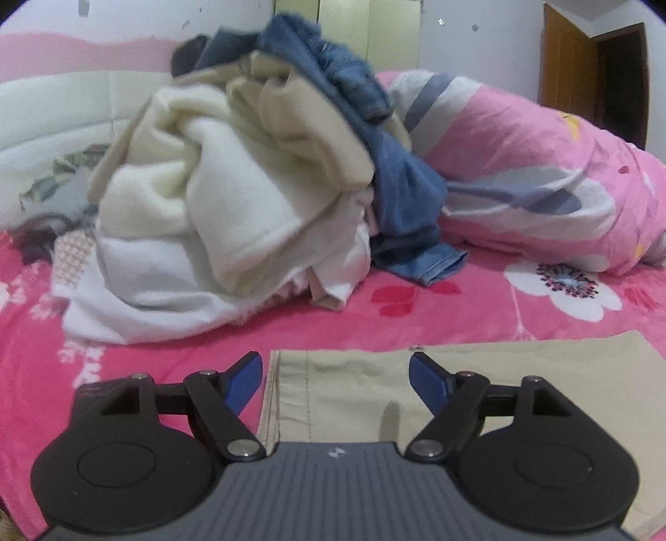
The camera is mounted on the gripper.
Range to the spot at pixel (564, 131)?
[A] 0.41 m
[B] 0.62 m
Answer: A
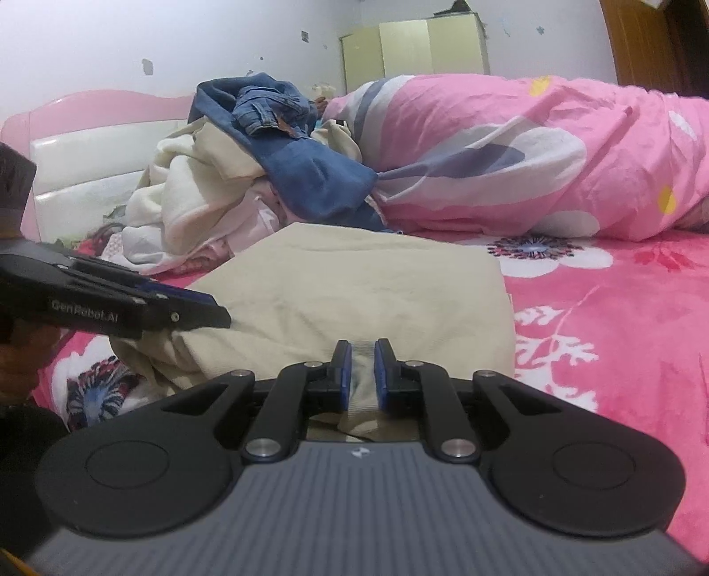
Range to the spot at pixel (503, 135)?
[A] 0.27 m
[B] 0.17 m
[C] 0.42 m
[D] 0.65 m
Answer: C
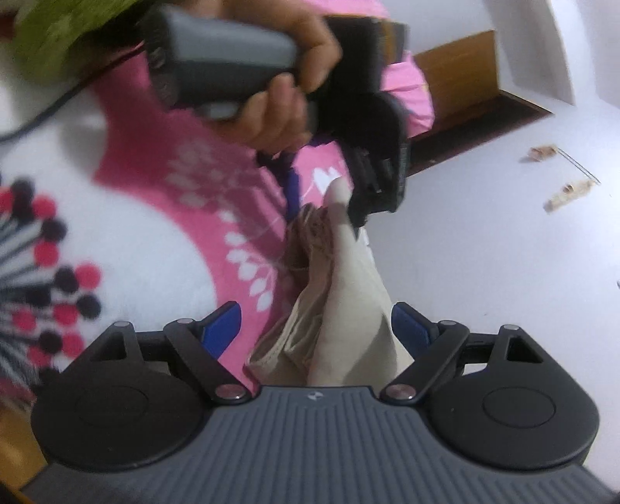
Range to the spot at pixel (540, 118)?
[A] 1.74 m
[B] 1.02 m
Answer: A
